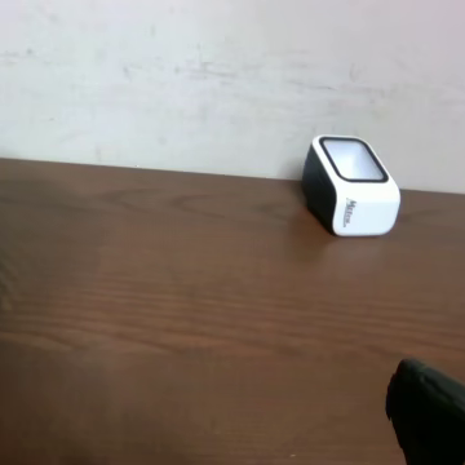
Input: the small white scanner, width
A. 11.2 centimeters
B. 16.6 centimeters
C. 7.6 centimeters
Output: A
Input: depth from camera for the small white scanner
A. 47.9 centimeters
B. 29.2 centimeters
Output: A
